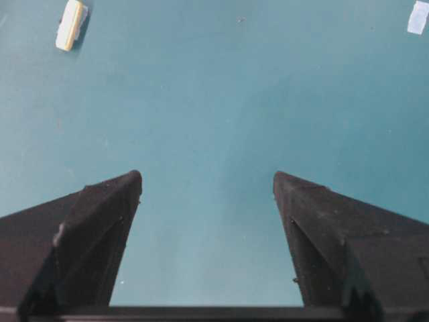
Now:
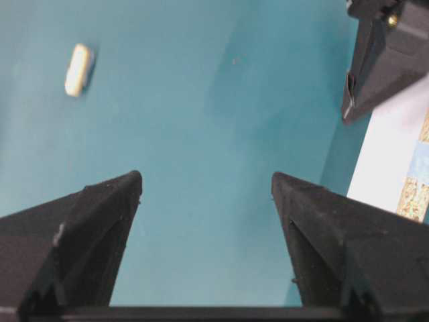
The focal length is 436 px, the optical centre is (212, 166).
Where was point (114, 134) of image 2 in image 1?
[107, 95]
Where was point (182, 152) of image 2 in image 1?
[179, 118]
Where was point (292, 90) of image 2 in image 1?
[298, 57]
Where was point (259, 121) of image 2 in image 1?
[262, 89]
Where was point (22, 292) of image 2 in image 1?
on the gripper
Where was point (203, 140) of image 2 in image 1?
[202, 106]
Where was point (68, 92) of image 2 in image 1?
[58, 47]
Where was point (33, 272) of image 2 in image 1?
on the gripper
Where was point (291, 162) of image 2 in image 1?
[294, 134]
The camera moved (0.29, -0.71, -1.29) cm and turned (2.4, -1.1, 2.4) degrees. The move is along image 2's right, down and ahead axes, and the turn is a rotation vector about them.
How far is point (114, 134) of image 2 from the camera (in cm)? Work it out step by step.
Match in image 1: (107, 95)
Lens distortion: small
With the camera's turn undone = (107, 95) rotated by (-2.4, 1.1, -2.4) degrees = (114, 118)
Parallax in y = 118 - 134 = -16 px
Pixels from centre = 118 - 166 = -48 px
Depth = (focal length * move down - pixels from centre * move ahead) / parallax = (436 * (-0.71) - (-48) * (-1.29)) / (-16) = (-309.56 - 61.92) / (-16) = -371.48 / (-16) = 23.2 cm
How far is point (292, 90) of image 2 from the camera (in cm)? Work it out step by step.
Match in image 1: (298, 57)
Lens distortion: small
With the camera's turn undone = (298, 57) rotated by (-2.4, 1.1, -2.4) degrees = (302, 72)
Parallax in y = 72 - 90 = -18 px
Pixels from centre = 72 - 166 = -94 px
Depth = (focal length * move down - pixels from centre * move ahead) / parallax = (436 * (-0.71) - (-94) * (-1.29)) / (-18) = (-309.56 - 121.26) / (-18) = -430.82 / (-18) = 23.9 cm
